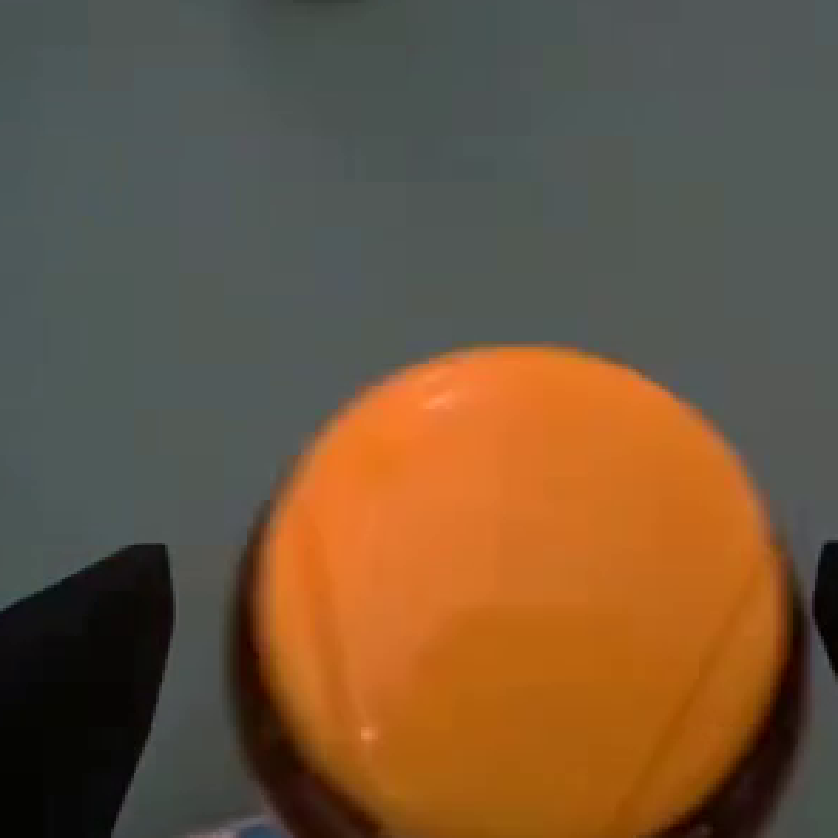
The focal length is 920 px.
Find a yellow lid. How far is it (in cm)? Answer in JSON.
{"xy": [509, 592], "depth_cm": 8.1}
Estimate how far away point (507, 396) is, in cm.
8.8
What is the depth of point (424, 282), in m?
0.249
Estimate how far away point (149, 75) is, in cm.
28.0
